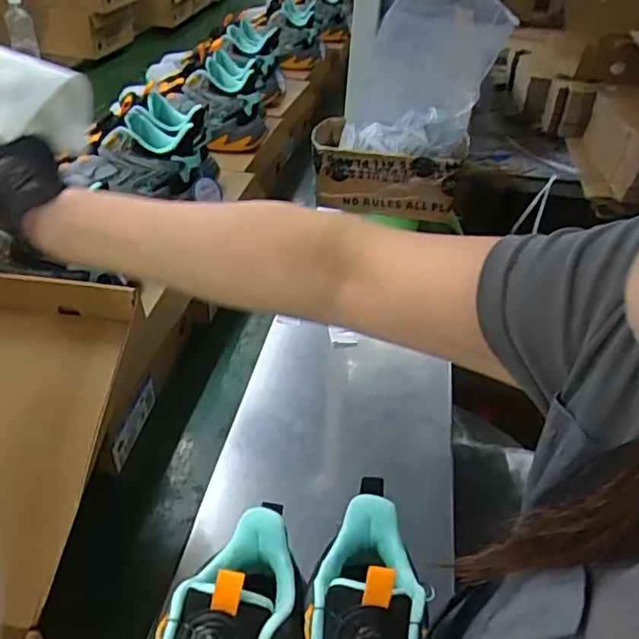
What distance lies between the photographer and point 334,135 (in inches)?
40.15

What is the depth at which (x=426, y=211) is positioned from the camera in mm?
914

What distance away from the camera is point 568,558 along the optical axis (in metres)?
0.229

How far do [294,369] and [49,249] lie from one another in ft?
1.147

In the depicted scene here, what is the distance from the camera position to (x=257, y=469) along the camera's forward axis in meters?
0.584

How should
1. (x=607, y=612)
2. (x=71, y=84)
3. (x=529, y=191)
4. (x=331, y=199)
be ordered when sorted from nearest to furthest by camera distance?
(x=607, y=612), (x=71, y=84), (x=331, y=199), (x=529, y=191)

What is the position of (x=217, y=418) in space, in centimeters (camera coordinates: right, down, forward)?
(-11.8, 11.5, 67.6)

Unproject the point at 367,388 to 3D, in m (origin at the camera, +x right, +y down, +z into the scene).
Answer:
(0.055, 0.080, 0.671)

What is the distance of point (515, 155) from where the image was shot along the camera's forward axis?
130.4 cm

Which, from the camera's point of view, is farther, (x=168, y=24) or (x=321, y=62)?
(x=168, y=24)

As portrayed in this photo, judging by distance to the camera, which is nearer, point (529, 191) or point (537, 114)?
point (529, 191)

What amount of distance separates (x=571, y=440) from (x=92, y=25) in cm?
196.4

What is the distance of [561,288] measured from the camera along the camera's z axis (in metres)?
0.273

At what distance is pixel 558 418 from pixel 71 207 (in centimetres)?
31.7

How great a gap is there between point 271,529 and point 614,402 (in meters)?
0.241

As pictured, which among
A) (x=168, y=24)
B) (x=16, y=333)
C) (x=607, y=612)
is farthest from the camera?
(x=168, y=24)

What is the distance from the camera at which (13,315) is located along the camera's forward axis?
523mm

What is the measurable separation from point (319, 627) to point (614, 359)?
233mm

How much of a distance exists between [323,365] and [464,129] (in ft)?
1.535

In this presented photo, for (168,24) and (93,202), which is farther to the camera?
(168,24)

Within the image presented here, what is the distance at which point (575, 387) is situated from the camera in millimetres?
274

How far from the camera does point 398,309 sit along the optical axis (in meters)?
0.352

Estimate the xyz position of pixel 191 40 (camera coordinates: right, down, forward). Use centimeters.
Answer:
(-56.9, -123.7, 257.5)
